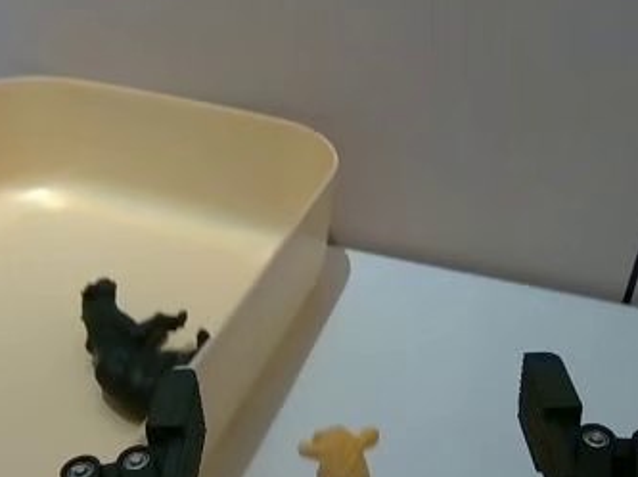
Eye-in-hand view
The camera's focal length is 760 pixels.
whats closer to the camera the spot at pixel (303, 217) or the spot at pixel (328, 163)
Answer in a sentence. The closer one is the spot at pixel (303, 217).
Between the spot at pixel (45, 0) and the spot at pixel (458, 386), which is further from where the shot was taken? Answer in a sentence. I'd go with the spot at pixel (45, 0).
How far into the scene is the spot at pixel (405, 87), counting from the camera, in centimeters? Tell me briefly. About 40 cm from the camera.
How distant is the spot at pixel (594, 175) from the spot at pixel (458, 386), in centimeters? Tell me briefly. approx 13 cm
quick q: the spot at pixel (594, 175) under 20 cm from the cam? No
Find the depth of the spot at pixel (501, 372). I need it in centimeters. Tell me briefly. 39 cm, roughly.
